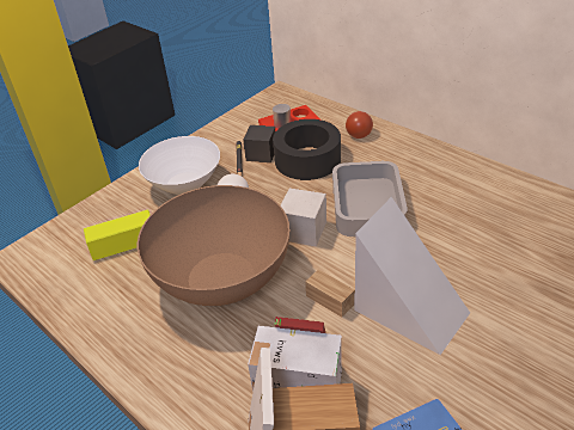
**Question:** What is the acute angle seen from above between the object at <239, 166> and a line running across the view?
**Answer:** 85°.

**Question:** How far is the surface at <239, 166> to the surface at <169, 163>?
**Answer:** 12 centimetres.

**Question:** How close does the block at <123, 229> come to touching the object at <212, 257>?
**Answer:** 4 centimetres.

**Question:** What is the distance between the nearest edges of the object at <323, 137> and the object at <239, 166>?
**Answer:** 6 centimetres.

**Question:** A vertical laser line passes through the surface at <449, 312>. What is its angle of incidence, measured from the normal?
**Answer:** 49°.

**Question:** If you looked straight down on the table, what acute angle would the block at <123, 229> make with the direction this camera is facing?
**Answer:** 71°.

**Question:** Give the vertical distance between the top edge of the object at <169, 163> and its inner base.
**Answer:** 5 centimetres.

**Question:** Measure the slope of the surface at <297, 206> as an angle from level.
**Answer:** 0°.

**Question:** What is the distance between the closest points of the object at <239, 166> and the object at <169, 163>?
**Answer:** 5 centimetres.

